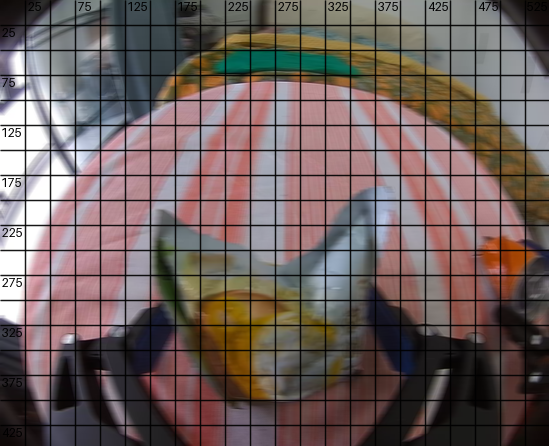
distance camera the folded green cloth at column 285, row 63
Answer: Around 381 millimetres.
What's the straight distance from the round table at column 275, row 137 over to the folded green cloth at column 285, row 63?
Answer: It comes to 346 millimetres.
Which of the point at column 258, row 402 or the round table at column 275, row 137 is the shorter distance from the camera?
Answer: The point at column 258, row 402 is nearer the lens.
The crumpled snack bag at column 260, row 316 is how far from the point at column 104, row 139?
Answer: My estimate is 1867 millimetres.
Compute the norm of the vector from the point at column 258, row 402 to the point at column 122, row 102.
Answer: They're about 2126 millimetres apart.
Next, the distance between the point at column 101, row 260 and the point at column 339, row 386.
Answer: Approximately 178 millimetres.
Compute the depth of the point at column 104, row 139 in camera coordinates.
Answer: 1139 millimetres or so.
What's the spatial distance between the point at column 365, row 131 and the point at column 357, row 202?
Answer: 197 millimetres
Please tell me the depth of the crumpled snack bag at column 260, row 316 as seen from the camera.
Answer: That's 59 millimetres.
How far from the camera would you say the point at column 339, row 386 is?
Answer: Close to 81 millimetres.
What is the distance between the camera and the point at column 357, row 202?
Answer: It's 78 millimetres away.
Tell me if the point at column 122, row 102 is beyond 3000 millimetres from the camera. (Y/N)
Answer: N.
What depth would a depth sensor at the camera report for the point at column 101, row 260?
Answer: 119 millimetres or so.
